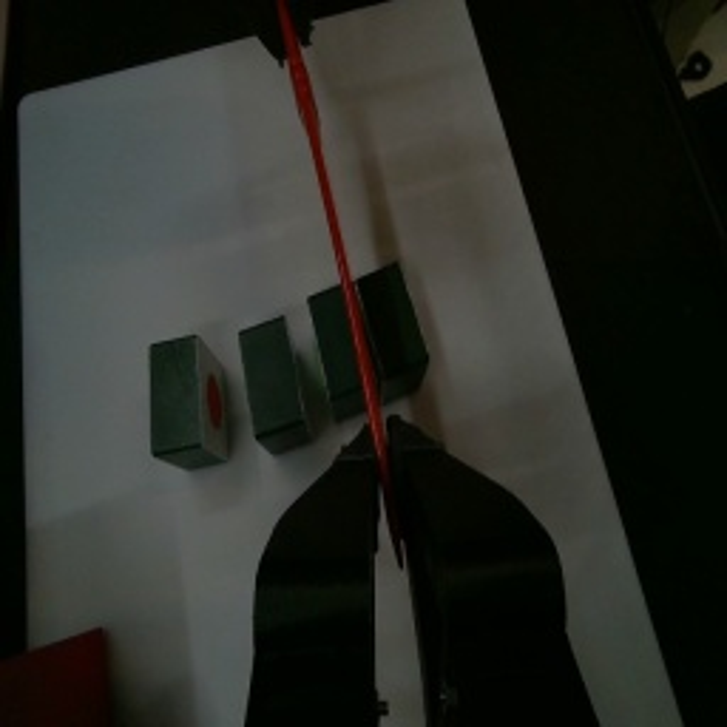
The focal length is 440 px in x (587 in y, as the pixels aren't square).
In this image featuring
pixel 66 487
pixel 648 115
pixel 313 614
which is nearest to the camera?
pixel 313 614

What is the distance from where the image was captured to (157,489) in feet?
0.625

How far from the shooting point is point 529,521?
7.9 cm

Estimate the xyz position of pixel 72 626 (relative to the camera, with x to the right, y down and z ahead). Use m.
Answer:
(-0.121, 0.079, 0.179)

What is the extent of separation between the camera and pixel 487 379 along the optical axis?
198mm

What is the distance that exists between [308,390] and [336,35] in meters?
0.152

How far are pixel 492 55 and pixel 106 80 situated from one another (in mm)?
211

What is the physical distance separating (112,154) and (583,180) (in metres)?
0.243

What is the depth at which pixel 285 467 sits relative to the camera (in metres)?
0.192

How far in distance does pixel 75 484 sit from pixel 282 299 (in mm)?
110

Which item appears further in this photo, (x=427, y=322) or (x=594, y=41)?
(x=594, y=41)

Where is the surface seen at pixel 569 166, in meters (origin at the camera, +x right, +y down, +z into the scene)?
(0.105, -0.078, 0.221)

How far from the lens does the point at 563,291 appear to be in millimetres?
207

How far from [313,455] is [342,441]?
0.52 inches

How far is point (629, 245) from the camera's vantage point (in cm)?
21.1

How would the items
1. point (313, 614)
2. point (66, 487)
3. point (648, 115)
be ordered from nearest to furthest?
point (313, 614), point (66, 487), point (648, 115)

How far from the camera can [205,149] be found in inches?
8.92

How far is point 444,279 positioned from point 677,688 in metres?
0.157

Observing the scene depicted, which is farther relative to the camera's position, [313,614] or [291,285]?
[291,285]

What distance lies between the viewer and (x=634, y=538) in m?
0.183

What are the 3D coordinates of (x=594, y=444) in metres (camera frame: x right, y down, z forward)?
(0.101, 0.024, 0.191)

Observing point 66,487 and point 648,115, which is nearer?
point 66,487

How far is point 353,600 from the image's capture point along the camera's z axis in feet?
0.231
